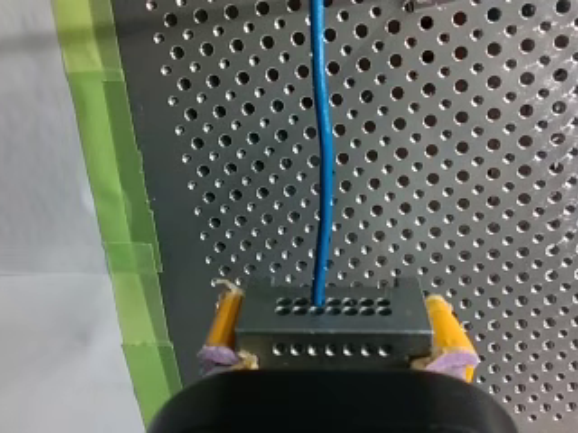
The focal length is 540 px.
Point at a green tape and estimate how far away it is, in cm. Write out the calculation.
Pixel: (150, 368)
Endpoints: (97, 212), (147, 202)
Apparent span = √((147 − 97)² + (212 − 202)²) = 51 px
True span ≈ 4.0 cm
Depth = focal length × true span ÷ apparent span = 540 × 4.0 ÷ 51 = 42.4 cm
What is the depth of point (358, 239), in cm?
39.7
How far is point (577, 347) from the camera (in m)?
0.417
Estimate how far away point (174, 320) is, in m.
0.441
